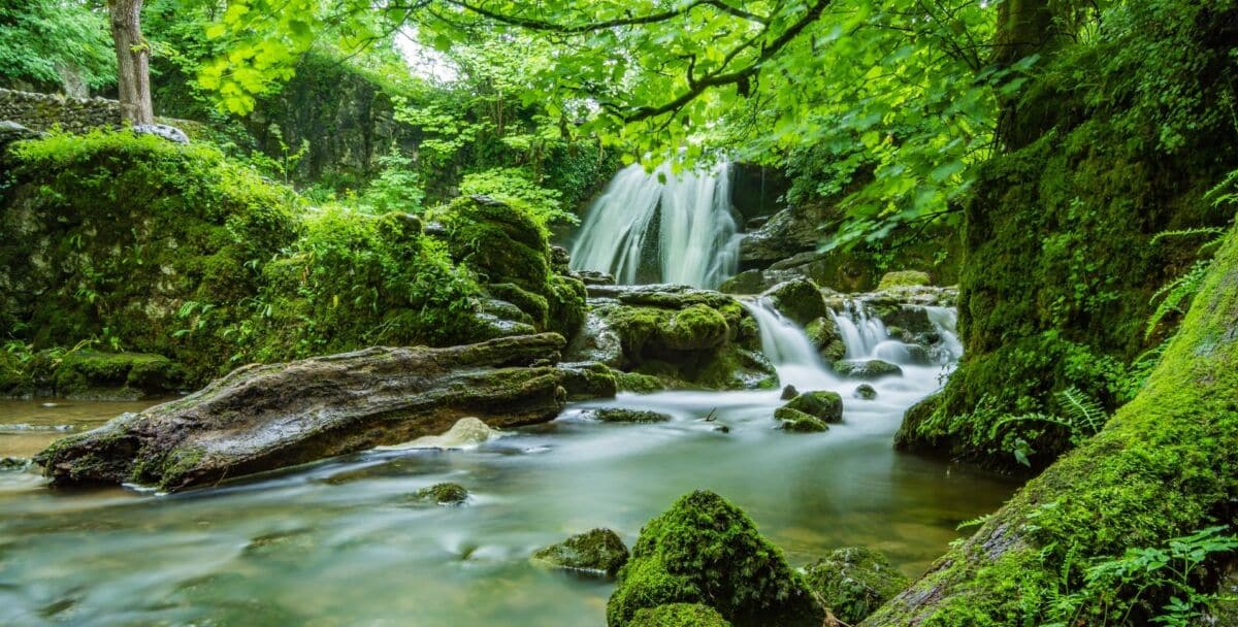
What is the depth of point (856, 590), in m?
2.238
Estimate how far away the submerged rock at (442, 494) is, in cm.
407.0
